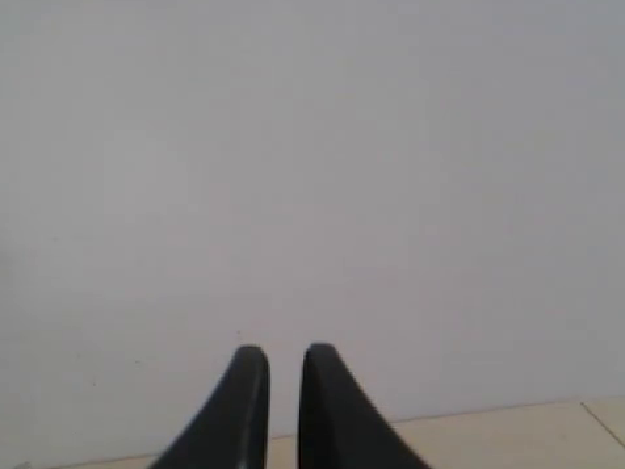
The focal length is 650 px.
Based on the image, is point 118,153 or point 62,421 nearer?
point 118,153

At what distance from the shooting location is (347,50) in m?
0.555

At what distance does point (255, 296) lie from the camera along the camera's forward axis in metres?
0.621

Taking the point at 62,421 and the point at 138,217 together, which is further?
the point at 62,421

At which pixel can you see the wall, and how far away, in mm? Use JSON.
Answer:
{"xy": [293, 129], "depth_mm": 572}

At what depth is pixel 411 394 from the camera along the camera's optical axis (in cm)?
68.4

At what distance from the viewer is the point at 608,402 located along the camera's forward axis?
0.713 m

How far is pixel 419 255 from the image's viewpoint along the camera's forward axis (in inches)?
24.73

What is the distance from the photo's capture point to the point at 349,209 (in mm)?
603

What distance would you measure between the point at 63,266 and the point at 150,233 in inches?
3.36

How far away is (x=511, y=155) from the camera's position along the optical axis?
60.6 centimetres

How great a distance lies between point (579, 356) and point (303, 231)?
1.069ft

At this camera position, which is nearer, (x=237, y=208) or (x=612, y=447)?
(x=237, y=208)

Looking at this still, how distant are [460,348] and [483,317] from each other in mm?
41

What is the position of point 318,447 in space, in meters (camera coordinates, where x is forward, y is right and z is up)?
(0.090, 0.001, -0.029)

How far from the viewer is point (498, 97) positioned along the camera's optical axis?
58.5 cm

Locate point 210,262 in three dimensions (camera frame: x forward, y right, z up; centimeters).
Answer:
(60.3, -9.5, -2.6)

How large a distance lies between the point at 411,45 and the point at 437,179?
4.90 inches
